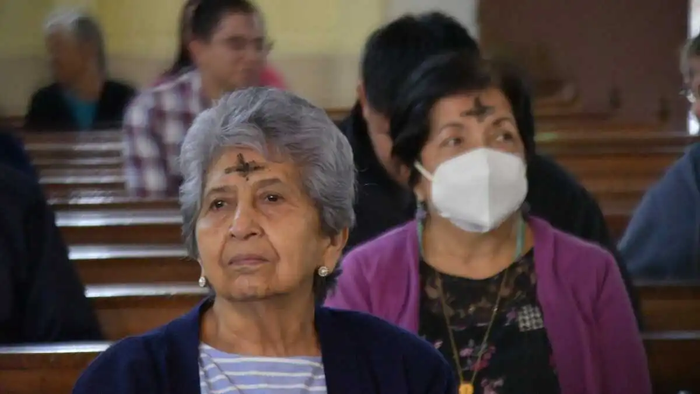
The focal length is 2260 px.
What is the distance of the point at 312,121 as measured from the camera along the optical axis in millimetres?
2689

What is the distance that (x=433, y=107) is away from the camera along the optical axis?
11.6 ft

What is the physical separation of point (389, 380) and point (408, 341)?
0.40 feet

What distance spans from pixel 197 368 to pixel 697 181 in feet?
8.63

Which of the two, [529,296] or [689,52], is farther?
[689,52]

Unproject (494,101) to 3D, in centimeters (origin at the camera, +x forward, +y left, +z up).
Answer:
(350, -22, 15)

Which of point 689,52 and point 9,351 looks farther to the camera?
point 689,52

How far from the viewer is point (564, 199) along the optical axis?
4.10 meters

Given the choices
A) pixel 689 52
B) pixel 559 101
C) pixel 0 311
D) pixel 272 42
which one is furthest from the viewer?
pixel 559 101

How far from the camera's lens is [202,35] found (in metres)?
6.59

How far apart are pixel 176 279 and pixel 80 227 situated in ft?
1.94

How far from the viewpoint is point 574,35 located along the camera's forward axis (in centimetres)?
1377

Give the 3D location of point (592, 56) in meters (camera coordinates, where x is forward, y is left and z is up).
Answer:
(13.79, -1.48, 0.85)

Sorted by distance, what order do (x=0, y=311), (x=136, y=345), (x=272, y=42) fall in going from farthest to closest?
(x=272, y=42), (x=0, y=311), (x=136, y=345)

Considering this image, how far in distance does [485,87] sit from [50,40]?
6.53m

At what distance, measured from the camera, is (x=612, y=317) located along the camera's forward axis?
135 inches

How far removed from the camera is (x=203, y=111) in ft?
9.12

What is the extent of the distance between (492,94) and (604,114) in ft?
28.1

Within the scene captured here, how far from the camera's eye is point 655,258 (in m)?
5.09

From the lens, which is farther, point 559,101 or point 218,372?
point 559,101

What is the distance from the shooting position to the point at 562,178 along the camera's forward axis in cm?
410

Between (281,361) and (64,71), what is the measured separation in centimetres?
683

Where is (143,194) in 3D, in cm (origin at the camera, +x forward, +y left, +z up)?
(693, 63, 1)
